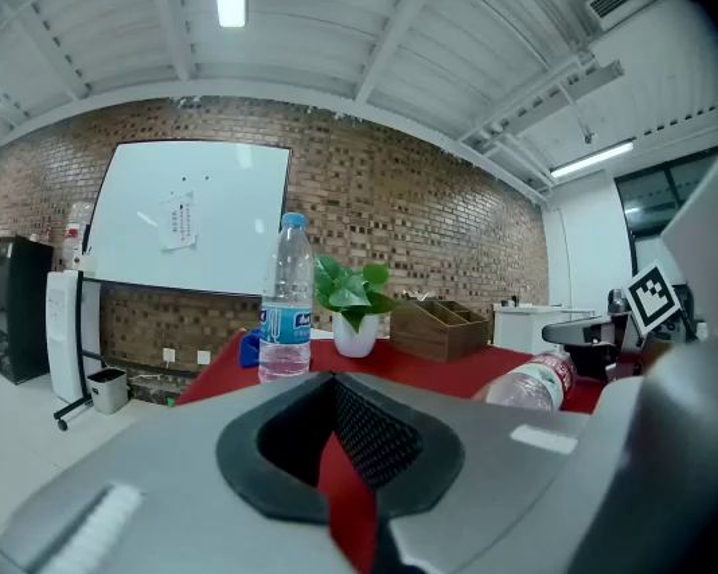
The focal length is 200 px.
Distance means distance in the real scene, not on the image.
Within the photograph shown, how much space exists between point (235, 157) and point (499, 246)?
2.83 meters

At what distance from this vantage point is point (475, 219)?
6.953 feet

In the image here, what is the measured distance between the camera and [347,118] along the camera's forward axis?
1554mm

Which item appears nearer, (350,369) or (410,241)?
(350,369)

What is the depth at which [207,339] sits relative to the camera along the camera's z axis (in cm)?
112.3

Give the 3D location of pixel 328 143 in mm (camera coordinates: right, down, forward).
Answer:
(-228, -1216, 1468)

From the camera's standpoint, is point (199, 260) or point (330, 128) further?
point (330, 128)

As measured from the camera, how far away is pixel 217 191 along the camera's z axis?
87.9 centimetres

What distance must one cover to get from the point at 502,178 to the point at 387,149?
1.99m

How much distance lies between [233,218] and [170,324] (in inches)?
34.52

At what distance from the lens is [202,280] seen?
86.1 cm

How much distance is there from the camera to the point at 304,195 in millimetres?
1378

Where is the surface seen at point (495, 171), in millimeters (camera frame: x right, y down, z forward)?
(1984, -1594, 2405)

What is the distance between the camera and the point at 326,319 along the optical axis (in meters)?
1.42

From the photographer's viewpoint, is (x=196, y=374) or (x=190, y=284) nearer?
(x=190, y=284)

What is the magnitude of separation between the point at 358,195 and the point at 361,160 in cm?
35.6

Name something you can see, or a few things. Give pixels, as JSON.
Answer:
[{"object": "fallen bottle", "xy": [533, 382]}]

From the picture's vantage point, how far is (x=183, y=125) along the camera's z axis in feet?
3.22
